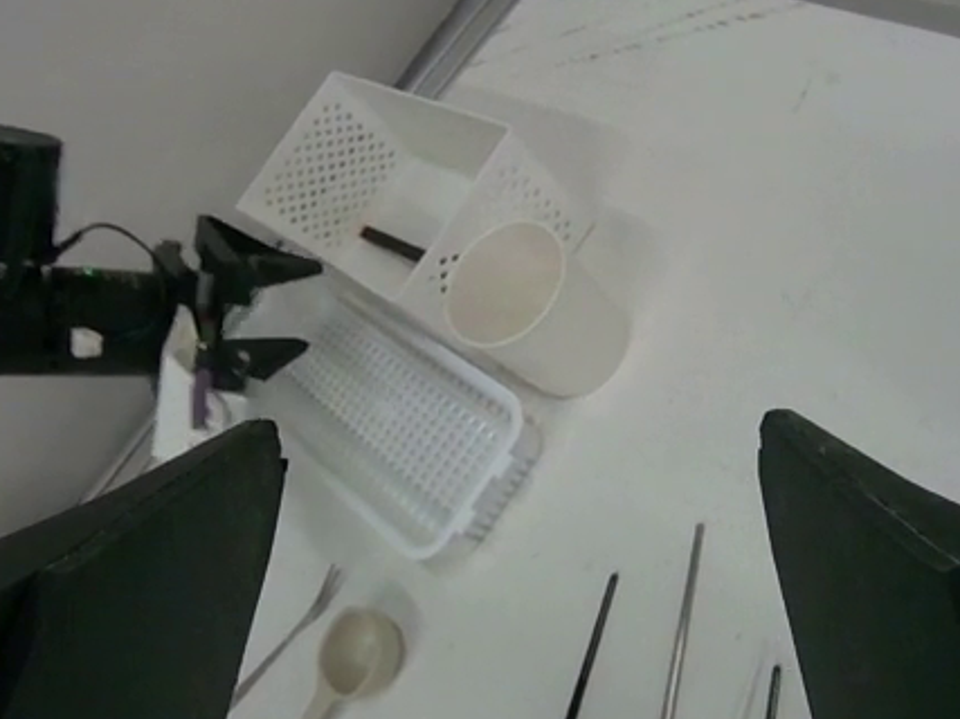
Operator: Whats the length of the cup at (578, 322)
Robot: 10.5 centimetres
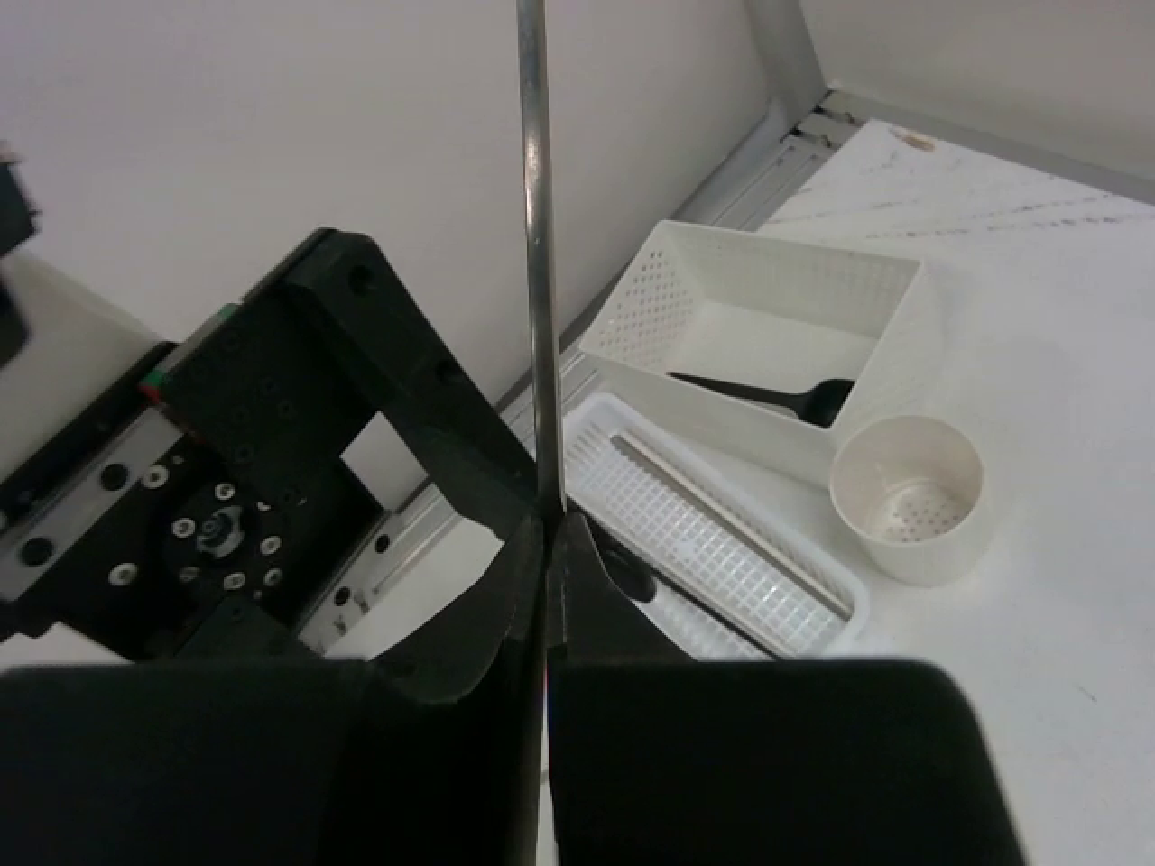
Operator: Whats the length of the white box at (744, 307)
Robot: 22.3 centimetres
